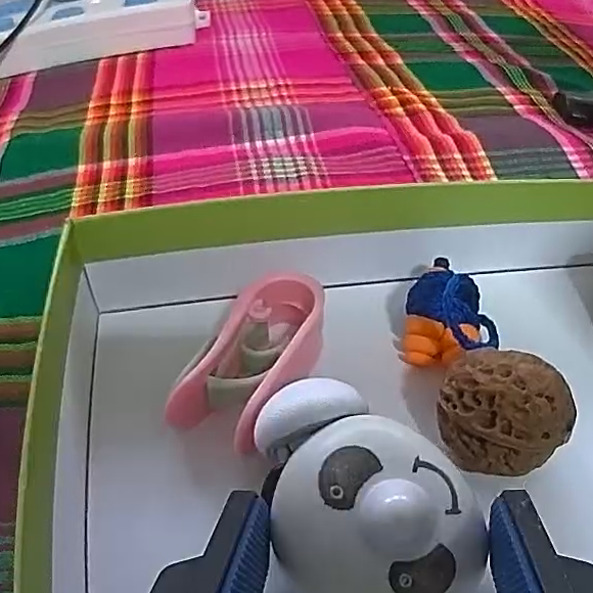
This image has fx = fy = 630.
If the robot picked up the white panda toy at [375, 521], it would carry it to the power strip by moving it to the left in the frame.
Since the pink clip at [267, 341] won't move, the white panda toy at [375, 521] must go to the left in the image to meet it.
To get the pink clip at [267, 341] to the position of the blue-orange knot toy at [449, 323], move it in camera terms 0.045 meters right, 0.005 meters up and 0.011 meters forward.
